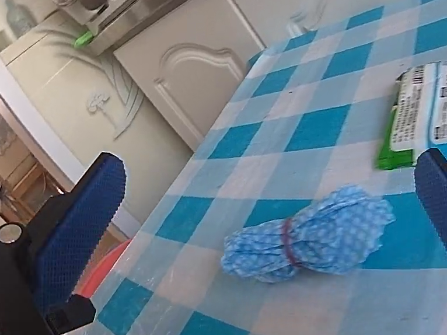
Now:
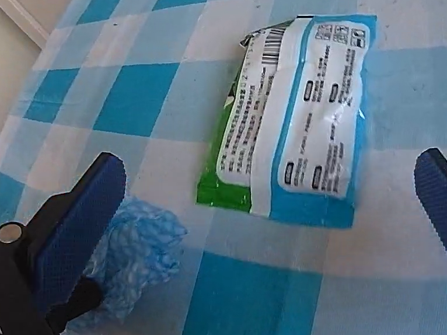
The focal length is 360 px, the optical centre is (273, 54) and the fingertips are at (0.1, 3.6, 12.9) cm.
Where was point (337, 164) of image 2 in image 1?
out of view
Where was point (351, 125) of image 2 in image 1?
out of view
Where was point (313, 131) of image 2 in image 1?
out of view
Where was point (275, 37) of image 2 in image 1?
[419, 69]
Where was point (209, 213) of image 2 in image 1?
[386, 174]
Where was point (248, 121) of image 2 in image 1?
[408, 114]
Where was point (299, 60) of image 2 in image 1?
[435, 78]
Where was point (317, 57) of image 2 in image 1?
[445, 74]
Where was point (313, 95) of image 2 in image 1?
[446, 94]
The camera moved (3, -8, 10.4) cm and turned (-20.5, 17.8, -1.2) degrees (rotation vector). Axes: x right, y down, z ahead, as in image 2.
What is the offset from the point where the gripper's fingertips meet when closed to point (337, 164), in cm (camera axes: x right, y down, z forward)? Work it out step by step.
Match in image 1: out of view, so can't triangulate
Estimated depth ≈ 14.1 cm
Right of the camera ≈ 2.6 cm
Down from the camera ≈ 4.5 cm
Offset = (right, down, depth) - fingertips = (2.6, 4.5, 14.1) - (0.1, 3.6, 12.9) = (2.5, 0.9, 1.2) cm
Would the fingertips close on that exact spot? maybe
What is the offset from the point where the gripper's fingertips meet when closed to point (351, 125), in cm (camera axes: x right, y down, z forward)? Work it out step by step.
Match in image 1: out of view, so can't triangulate
Estimated depth ≈ 15.2 cm
Right of the camera = (x - centre x) · depth / focal length = (351 - 273) · 15.2 / 360 = 3.3 cm
Down from the camera = (y - centre y) · depth / focal length = (125 - 54) · 15.2 / 360 = 3.0 cm
Offset = (right, down, depth) - fingertips = (3.3, 3.0, 15.2) - (0.1, 3.6, 12.9) = (3.2, -0.6, 2.3) cm
Would the fingertips close on that exact spot? no
